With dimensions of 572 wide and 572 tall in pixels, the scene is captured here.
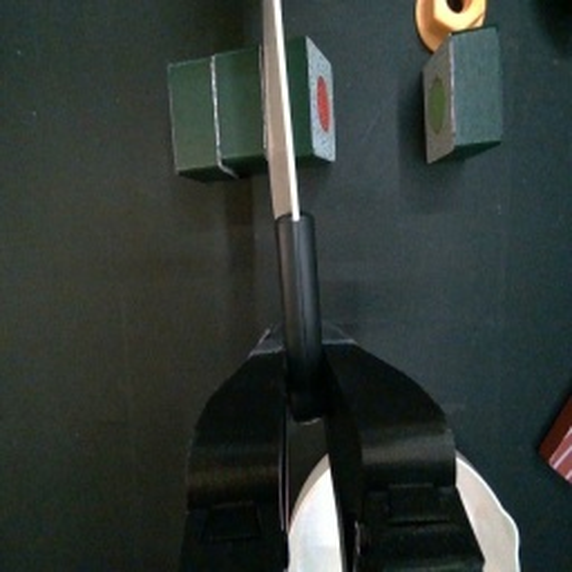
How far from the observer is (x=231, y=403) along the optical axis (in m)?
0.08

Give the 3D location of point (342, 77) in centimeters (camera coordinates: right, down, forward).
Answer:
(2.7, -7.9, 16.9)

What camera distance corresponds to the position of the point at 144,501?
19.5 centimetres

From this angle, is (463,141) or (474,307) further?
(474,307)

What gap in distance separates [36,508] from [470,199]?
0.876 ft

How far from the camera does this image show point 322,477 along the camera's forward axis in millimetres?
177

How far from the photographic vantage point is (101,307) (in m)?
0.19

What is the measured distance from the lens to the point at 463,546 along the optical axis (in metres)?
0.07

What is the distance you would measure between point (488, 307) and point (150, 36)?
197 millimetres

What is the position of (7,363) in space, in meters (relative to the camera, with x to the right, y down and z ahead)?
(-0.156, 0.029, 0.195)

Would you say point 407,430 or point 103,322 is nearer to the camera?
point 407,430

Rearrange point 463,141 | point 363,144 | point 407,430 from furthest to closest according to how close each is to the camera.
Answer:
point 363,144 → point 463,141 → point 407,430

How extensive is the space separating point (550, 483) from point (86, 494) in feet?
0.82

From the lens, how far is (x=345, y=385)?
89 mm

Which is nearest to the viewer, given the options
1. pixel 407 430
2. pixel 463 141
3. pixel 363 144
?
pixel 407 430

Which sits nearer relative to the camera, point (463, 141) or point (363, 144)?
point (463, 141)

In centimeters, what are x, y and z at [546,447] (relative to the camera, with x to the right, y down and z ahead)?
(13.0, 5.8, 17.5)

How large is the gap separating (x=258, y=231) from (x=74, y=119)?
0.11 m

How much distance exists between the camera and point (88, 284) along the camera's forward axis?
7.40 inches

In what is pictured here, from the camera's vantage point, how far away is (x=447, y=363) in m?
0.18

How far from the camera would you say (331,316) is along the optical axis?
0.18 meters

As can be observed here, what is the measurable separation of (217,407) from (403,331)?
12.1 cm

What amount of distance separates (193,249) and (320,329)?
0.10m
